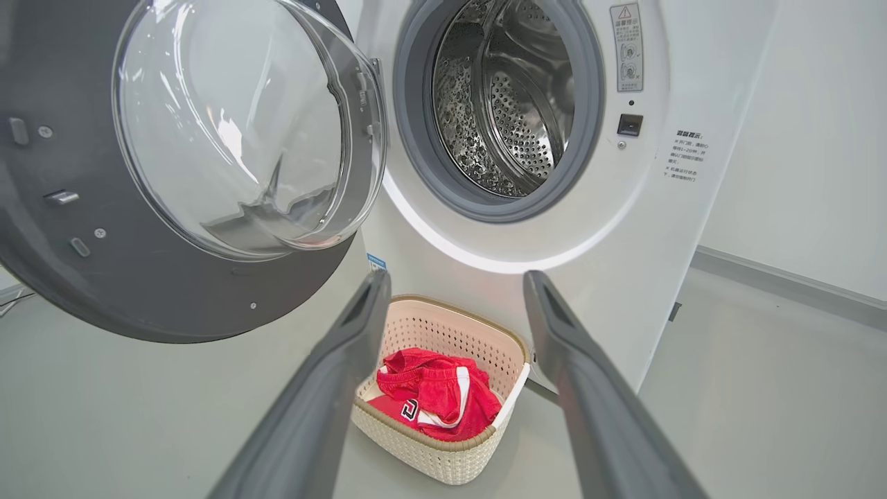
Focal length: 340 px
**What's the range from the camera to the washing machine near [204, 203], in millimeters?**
288 millimeters.

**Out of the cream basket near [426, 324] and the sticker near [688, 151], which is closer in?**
Closer: the sticker

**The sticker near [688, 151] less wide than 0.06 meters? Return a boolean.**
true

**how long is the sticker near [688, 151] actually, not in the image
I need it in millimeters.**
It measures roughly 43 millimeters.

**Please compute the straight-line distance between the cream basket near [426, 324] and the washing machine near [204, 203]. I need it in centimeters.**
~38.1 centimeters

